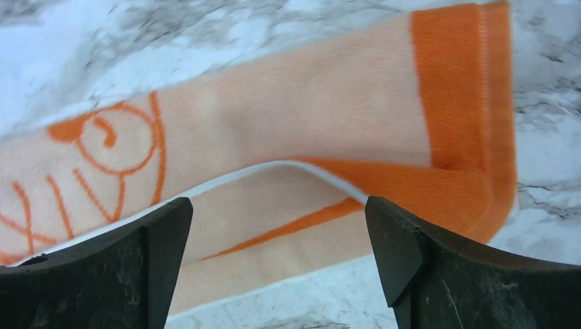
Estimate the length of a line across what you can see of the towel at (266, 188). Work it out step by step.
Physical size ≈ 16.5 cm
Opposite edges: (238, 66), (287, 278)
Size in pixels = √((287 - 238)² + (278 - 66)²) = 218 px
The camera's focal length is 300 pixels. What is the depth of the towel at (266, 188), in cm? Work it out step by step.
Depth = focal length · physical size / size in pixels = 300 · 16.5 / 218 = 22.7 cm
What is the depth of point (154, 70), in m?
0.212
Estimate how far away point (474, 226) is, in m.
0.204
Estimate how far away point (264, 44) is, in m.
0.207
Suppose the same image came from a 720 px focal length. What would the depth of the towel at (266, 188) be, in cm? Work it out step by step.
Depth = focal length · physical size / size in pixels = 720 · 16.5 / 218 = 54.5 cm
